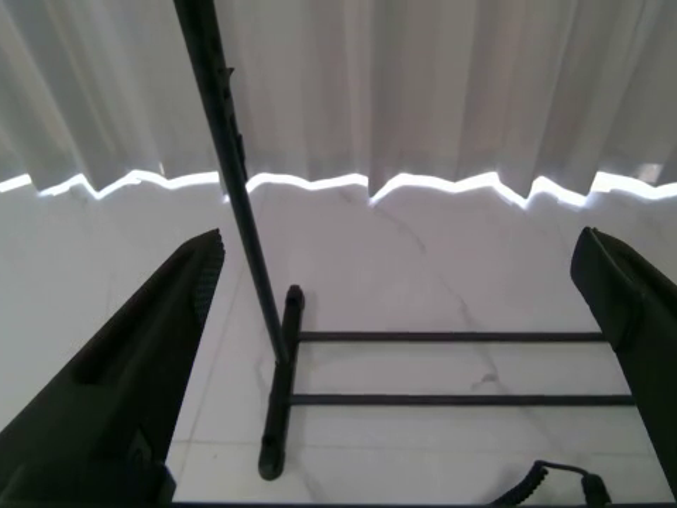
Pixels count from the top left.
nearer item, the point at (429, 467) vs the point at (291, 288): point at (429, 467)
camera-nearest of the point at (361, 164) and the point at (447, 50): point at (447, 50)
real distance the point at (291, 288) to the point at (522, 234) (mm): 613
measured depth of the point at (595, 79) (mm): 1061
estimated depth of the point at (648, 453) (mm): 758
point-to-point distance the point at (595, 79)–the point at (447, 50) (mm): 364
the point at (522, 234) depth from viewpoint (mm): 1169
